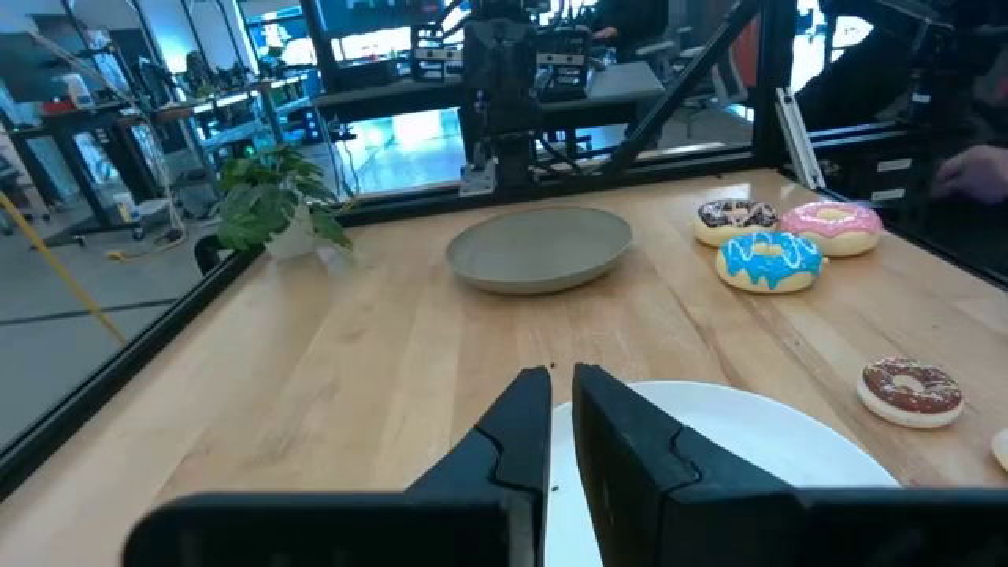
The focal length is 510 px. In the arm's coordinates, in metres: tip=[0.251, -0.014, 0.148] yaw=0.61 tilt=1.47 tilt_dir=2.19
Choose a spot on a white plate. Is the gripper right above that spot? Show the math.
White plate: pixel (750, 424)
Going straight down, the gripper lands: below the picture
Gap right in the picture ~ 0.107 m
Gap up in the picture ~ 0.130 m
Picture right, in the arm's axes = (cos(yaw), sin(yaw)) = (cos(0.61), sin(0.61)) = (0.820, 0.573)
Picture up, in the arm's axes = (-sin(yaw), cos(yaw)) = (-0.573, 0.820)
Move = gap right * picture right + gap up * picture up = 0.107 * (0.820, 0.573) + 0.130 * (-0.573, 0.820) = (0.013, 0.168) m
Goal = tip + move = (0.251, -0.014) + (0.013, 0.168) = (0.264, 0.154) m
Length of the move = sqrt(0.013**2 + 0.168**2) = 0.169 m
Lined up (within 0.02 m)? 0.169 >= 0.02, so no
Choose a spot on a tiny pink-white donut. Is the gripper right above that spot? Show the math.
Tiny pink-white donut: pixel (841, 226)
Going straight down, the gripper lands: below the picture
Gap right in the picture ~ 0.270 m
Gap up in the picture ~ 0.332 m
Picture right, in the arm's axes = (cos(yaw), sin(yaw)) = (cos(0.61), sin(0.61)) = (0.820, 0.573)
Picture up, in the arm's axes = (-sin(yaw), cos(yaw)) = (-0.573, 0.820)
Move = gap right * picture right + gap up * picture up = 0.270 * (0.820, 0.573) + 0.332 * (-0.573, 0.820) = (0.031, 0.427) m
Goal = tip + move = (0.251, -0.014) + (0.031, 0.427) = (0.282, 0.413) m
Length of the move = sqrt(0.031**2 + 0.427**2) = 0.428 m
Lined up (within 0.02 m)? 0.428 >= 0.02, so no
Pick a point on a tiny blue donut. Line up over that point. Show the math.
Tiny blue donut: pixel (778, 259)
Going straight down, the gripper lands: below the picture
Gap right in the picture ~ 0.197 m
Gap up in the picture ~ 0.293 m
Picture right, in the arm's axes = (cos(yaw), sin(yaw)) = (cos(0.61), sin(0.61)) = (0.820, 0.573)
Picture up, in the arm's axes = (-sin(yaw), cos(yaw)) = (-0.573, 0.820)
Move = gap right * picture right + gap up * picture up = 0.197 * (0.820, 0.573) + 0.293 * (-0.573, 0.820) = (-0.006, 0.353) m
Goal = tip + move = (0.251, -0.014) + (-0.006, 0.353) = (0.245, 0.339) m
Length of the move = sqrt((-0.006)**2 + 0.353**2) = 0.353 m
Lined up before moving (within 0.02 m)? 0.353 >= 0.02, so no
